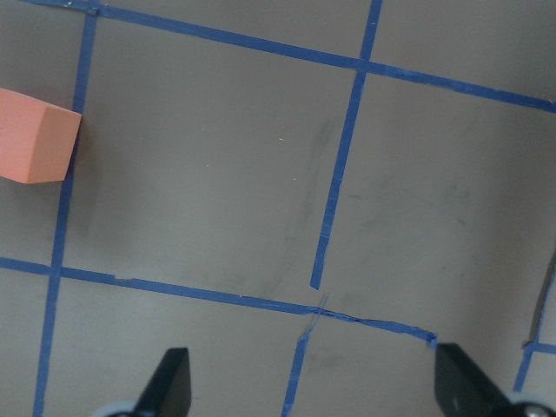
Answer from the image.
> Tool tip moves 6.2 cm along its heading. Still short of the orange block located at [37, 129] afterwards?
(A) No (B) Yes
(B)
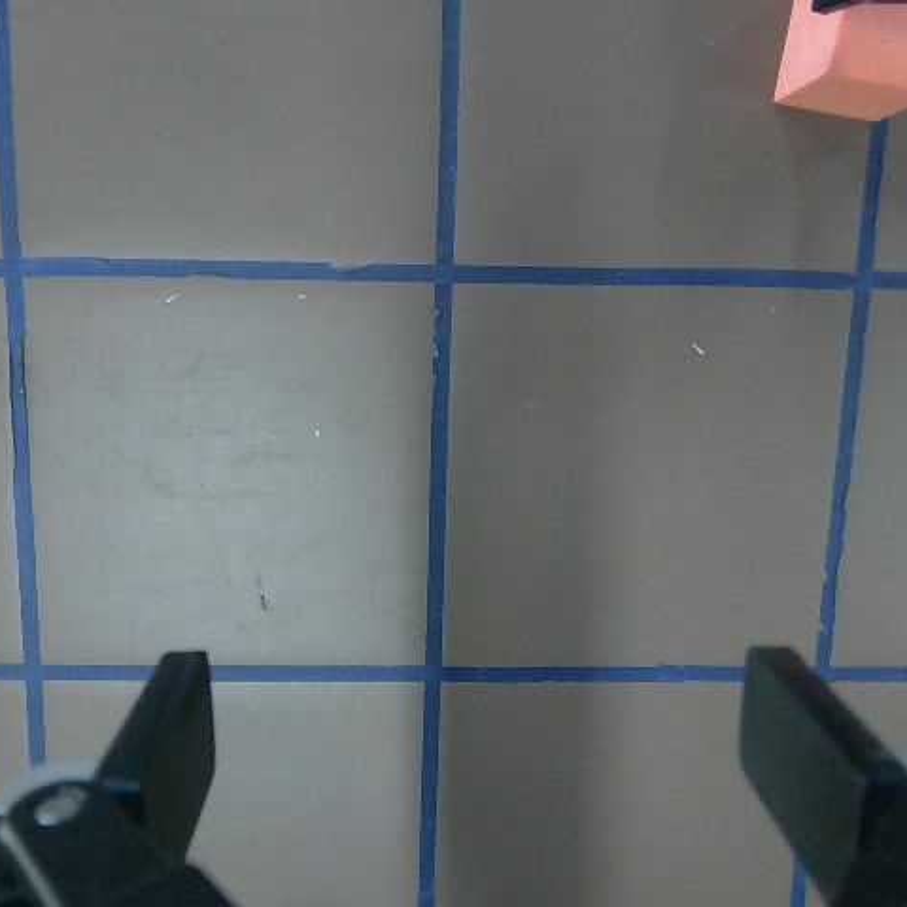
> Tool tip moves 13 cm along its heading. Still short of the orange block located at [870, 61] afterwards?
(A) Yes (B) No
(A)
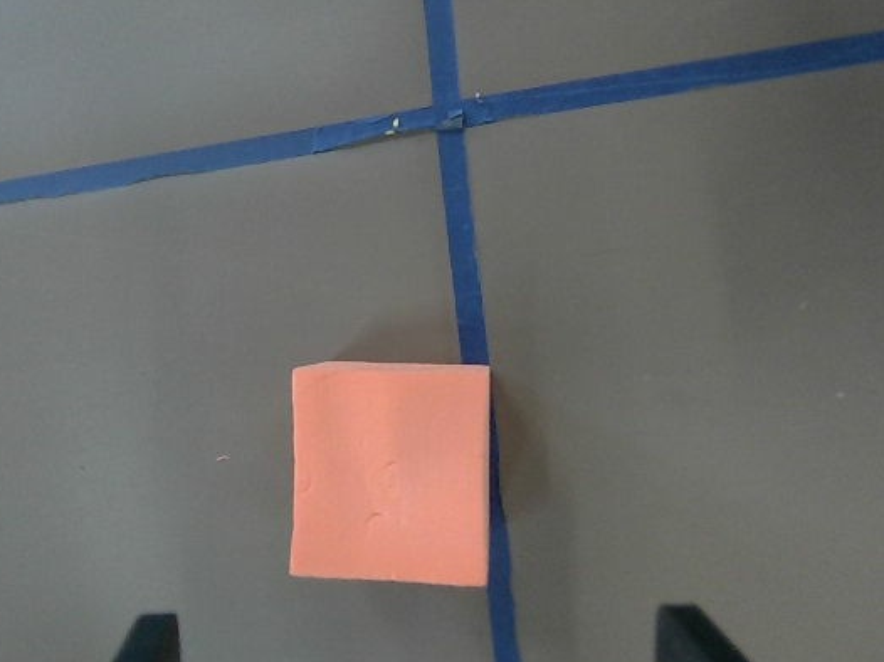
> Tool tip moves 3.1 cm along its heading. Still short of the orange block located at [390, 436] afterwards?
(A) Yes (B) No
(A)
